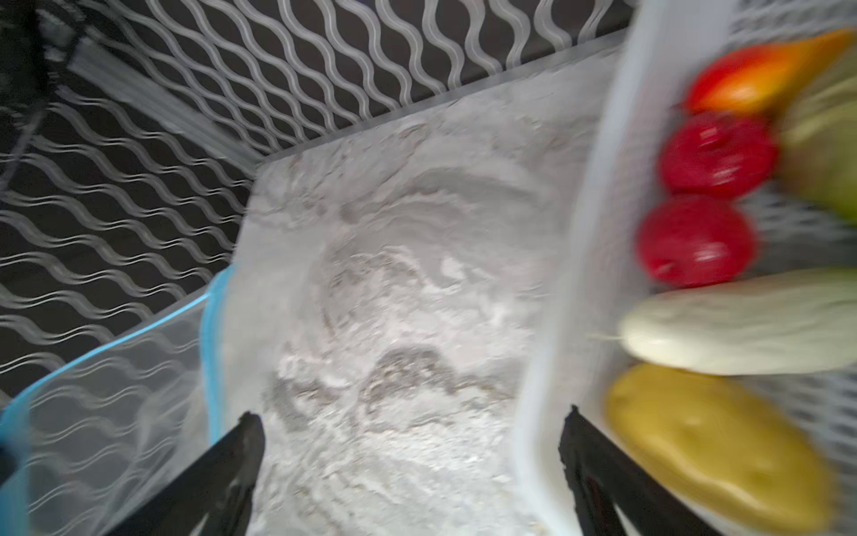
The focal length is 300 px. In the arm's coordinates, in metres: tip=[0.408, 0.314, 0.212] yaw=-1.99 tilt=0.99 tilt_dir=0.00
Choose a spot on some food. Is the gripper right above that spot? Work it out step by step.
Food: pixel (700, 432)
Spot straight below the gripper: (534, 409)
Error right in the image: about 0.094 m
Error up in the image: about -0.009 m
Image right, in the arm's axes = (cos(yaw), sin(yaw)) = (cos(-1.99), sin(-1.99)) = (-0.407, -0.913)
Image up, in the arm's axes = (-sin(yaw), cos(yaw)) = (0.913, -0.407)
Move = error right * image right + error up * image up = 0.094 * (-0.407, -0.913) + (-0.009) * (0.913, -0.407) = (-0.046, -0.082) m
New position = tip + move = (0.408, 0.314) + (-0.046, -0.082) = (0.362, 0.232) m
Length of the move = sqrt((-0.046)^2 + (-0.082)^2) = 0.094 m
Lined up (within 0.02 m)? 0.094 >= 0.02, so no
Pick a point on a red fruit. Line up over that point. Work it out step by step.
Red fruit: pixel (694, 237)
Spot straight below the gripper: (534, 409)
Error right in the image: about 0.119 m
Error up in the image: about 0.090 m
Image right, in the arm's axes = (cos(yaw), sin(yaw)) = (cos(-1.99), sin(-1.99)) = (-0.407, -0.913)
Image up, in the arm's axes = (-sin(yaw), cos(yaw)) = (0.913, -0.407)
Move = error right * image right + error up * image up = 0.119 * (-0.407, -0.913) + 0.090 * (0.913, -0.407) = (0.034, -0.145) m
New position = tip + move = (0.408, 0.314) + (0.034, -0.145) = (0.442, 0.169) m
Length of the move = sqrt(0.034^2 + (-0.145)^2) = 0.149 m
Lined up to begin with (within 0.02 m)? 0.149 >= 0.02, so no
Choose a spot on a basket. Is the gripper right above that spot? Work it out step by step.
Basket: pixel (683, 32)
Spot straight below the gripper: (534, 409)
Error right in the image: about 0.155 m
Error up in the image: about 0.239 m
Image right, in the arm's axes = (cos(yaw), sin(yaw)) = (cos(-1.99), sin(-1.99)) = (-0.407, -0.913)
Image up, in the arm's axes = (-sin(yaw), cos(yaw)) = (0.913, -0.407)
Move = error right * image right + error up * image up = 0.155 * (-0.407, -0.913) + 0.239 * (0.913, -0.407) = (0.155, -0.239) m
New position = tip + move = (0.408, 0.314) + (0.155, -0.239) = (0.563, 0.075) m
Length of the move = sqrt(0.155^2 + (-0.239)^2) = 0.285 m
Lined up (within 0.02 m)? 0.285 >= 0.02, so no
